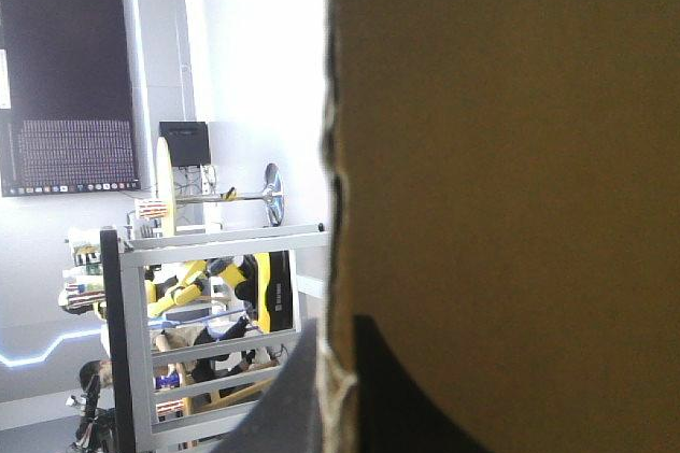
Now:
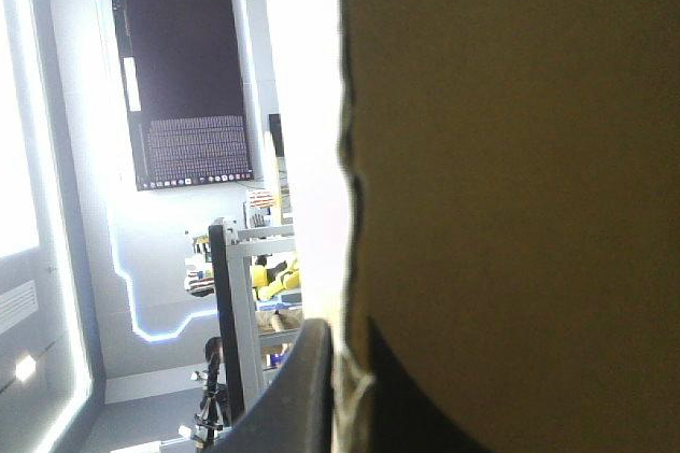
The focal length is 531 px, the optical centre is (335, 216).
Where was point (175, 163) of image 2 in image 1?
[50, 167]
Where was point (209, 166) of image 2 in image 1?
[89, 173]
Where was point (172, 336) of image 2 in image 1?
[38, 360]
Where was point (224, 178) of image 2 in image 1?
[106, 186]
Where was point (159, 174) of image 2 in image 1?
[30, 180]
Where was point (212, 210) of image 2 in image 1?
[92, 220]
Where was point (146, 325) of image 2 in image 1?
[7, 348]
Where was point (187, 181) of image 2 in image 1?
[63, 188]
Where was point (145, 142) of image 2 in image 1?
[15, 143]
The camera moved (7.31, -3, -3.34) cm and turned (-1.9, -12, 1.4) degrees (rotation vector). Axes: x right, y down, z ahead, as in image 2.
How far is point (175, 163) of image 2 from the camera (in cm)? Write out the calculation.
Same point in image 1: (50, 167)
Lens distortion: small
Without the rotation = (50, 167) rotated by (1.9, 12, -1.4) degrees = (179, 159)
Shift in x = 179 − 175 = 4 px, too small to triangulate
Estimated depth ≈ 589.7 cm
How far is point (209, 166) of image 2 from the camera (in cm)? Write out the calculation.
Same point in image 1: (89, 173)
Lens distortion: small
Without the rotation = (89, 173) rotated by (1.9, 12, -1.4) degrees = (212, 163)
Shift in x = 212 − 209 = 3 px, too small to triangulate
Estimated depth ≈ 595.0 cm
